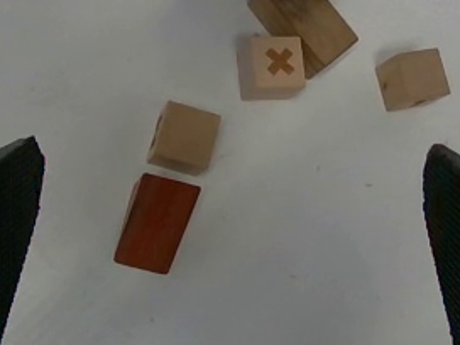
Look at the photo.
If the photo were rotated 90 degrees clockwise, which would be further right: the cross-marked cube at (x=269, y=61) or the dark brown block at (x=161, y=205)?
[A] the cross-marked cube
[B] the dark brown block
A
If the image were mirrored left-to-right, which side would the cross-marked cube at (x=269, y=61) be on relative to the dark brown block at (x=161, y=205), left or right?
[A] left
[B] right
A
Which way, left or right in the camera view, would the cross-marked cube at (x=269, y=61) need to slide to close the horizontal gap with the dark brown block at (x=161, y=205)?
[A] right
[B] left
B
